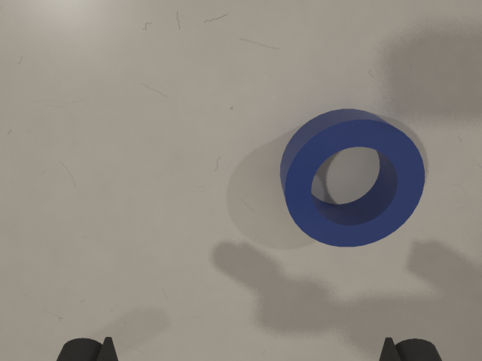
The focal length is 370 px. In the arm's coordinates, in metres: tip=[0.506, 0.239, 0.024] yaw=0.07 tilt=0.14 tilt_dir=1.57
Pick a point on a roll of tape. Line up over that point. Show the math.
Roll of tape: at (371, 207)
Spot straight below the gripper: (245, 226)
Error right in the picture ≈ 0.051 m
Error up in the picture ≈ 0.015 m
Picture right, in the arm's axes = (cos(yaw), sin(yaw)) = (cos(0.07), sin(0.07)) = (0.998, 0.070)
Picture up, in the arm's axes = (-sin(yaw), cos(yaw)) = (-0.070, 0.998)
Move = error right × picture right + error up × picture up = 0.051 × (0.998, 0.070) + 0.015 × (-0.070, 0.998) = (0.050, 0.019) m
New position = tip + move = (0.506, 0.239) + (0.050, 0.019) = (0.556, 0.258) m
Distance to move = √(0.050² + 0.019²) = 0.053 m
Lined up to begin with (within 0.02 m)? 0.053 ≥ 0.02, so no
